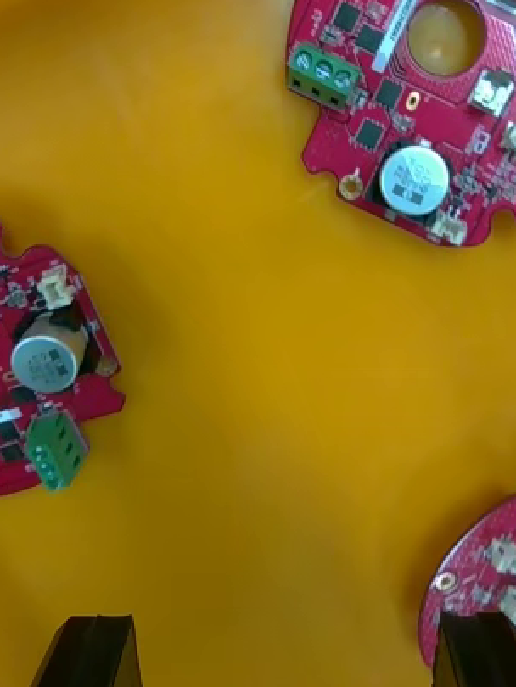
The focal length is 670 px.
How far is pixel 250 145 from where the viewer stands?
171 millimetres

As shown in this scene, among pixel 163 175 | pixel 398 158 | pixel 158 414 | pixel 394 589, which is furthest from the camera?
pixel 394 589

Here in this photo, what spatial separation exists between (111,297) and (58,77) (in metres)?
0.058

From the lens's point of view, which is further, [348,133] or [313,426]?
[313,426]

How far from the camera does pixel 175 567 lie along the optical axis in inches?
8.41

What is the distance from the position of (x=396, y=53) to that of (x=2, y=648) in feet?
0.712

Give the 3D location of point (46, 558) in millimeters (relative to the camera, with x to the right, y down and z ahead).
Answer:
(-66, 67, 213)

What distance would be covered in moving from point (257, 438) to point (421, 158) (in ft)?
0.308

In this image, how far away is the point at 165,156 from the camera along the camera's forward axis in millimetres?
173

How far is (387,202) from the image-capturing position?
0.165m

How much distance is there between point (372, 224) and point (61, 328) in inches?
3.33

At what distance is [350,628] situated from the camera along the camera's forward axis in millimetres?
222

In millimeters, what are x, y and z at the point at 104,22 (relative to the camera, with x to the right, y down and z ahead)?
(-38, -79, 163)

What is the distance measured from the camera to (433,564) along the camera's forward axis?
21.3cm

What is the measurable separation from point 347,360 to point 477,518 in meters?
0.069

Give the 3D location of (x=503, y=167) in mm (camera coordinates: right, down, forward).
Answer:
(61, -44, 161)

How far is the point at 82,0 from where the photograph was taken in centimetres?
16.1

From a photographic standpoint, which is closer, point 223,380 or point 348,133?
point 348,133

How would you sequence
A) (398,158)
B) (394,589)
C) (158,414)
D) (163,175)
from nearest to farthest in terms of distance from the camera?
(398,158)
(163,175)
(158,414)
(394,589)

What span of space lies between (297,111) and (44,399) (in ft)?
0.341

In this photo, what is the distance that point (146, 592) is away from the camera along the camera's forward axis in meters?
0.217

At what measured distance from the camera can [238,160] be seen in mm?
173
